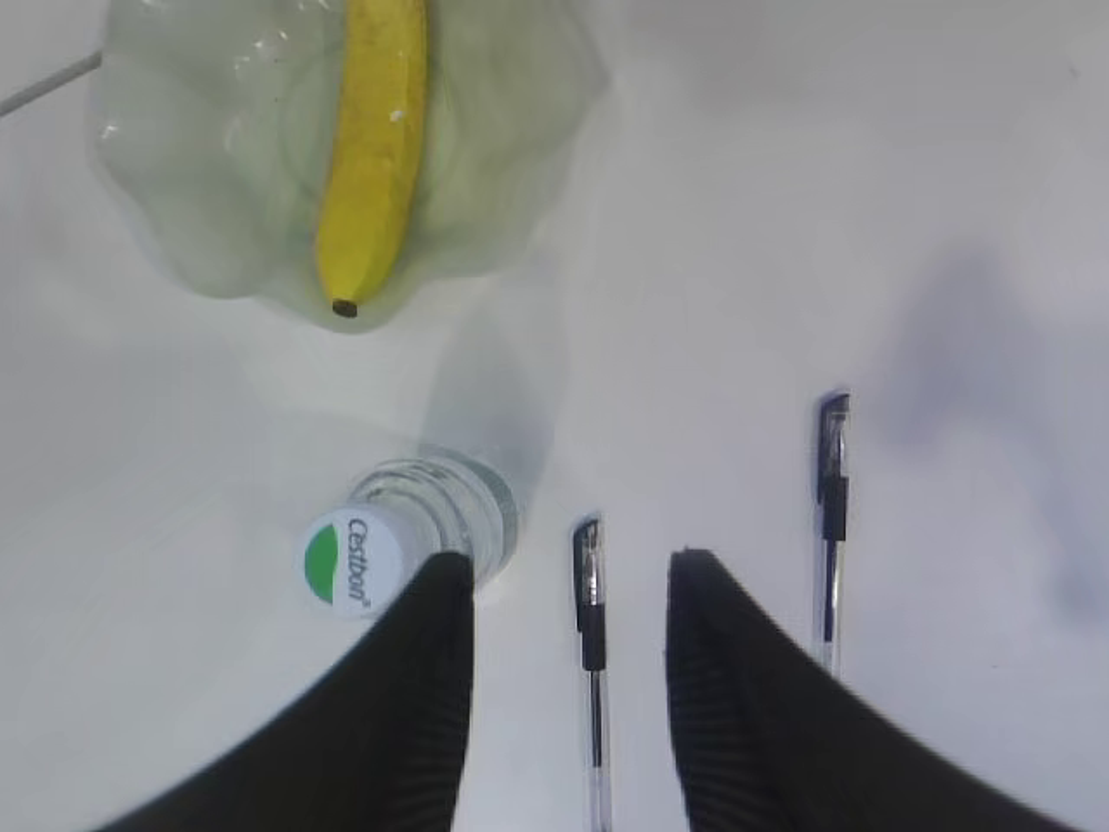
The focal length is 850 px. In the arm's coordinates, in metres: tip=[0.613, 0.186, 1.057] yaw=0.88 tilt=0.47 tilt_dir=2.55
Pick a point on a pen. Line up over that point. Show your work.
Pen: pixel (586, 538)
Where the gripper would land: (593, 514)
Gap right in the picture ≈ -0.003 m
Gap up in the picture ≈ -0.012 m
Picture right, in the arm's axes = (cos(yaw), sin(yaw)) = (cos(0.88), sin(0.88)) = (0.637, 0.771)
Picture up, in the arm's axes = (-sin(yaw), cos(yaw)) = (-0.771, 0.637)
Move = gap right × picture right + gap up × picture up = -0.003 × (0.637, 0.771) + (-0.012) × (-0.771, 0.637) = (0.007, -0.010) m
New position = tip + move = (0.613, 0.186) + (0.007, -0.010) = (0.620, 0.176) m
Length of the move = √(0.007² + (-0.010)²) = 0.012 m
Already lined up (within 0.02 m)? 0.012 < 0.02, so yes
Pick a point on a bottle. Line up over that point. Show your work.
Bottle: pixel (418, 510)
Where the gripper would land: (593, 514)
Gap right in the picture ≈ -0.053 m
Gap up in the picture ≈ 0.007 m
Picture right, in the arm's axes = (cos(yaw), sin(yaw)) = (cos(0.88), sin(0.88)) = (0.637, 0.771)
Picture up, in the arm's axes = (-sin(yaw), cos(yaw)) = (-0.771, 0.637)
Move = gap right × picture right + gap up × picture up = -0.053 × (0.637, 0.771) + 0.007 × (-0.771, 0.637) = (-0.039, -0.036) m
New position = tip + move = (0.613, 0.186) + (-0.039, -0.036) = (0.574, 0.150) m
Length of the move = √((-0.039)² + (-0.036)²) = 0.053 m
Already lined up (within 0.02 m)? 0.053 ≥ 0.02, so no
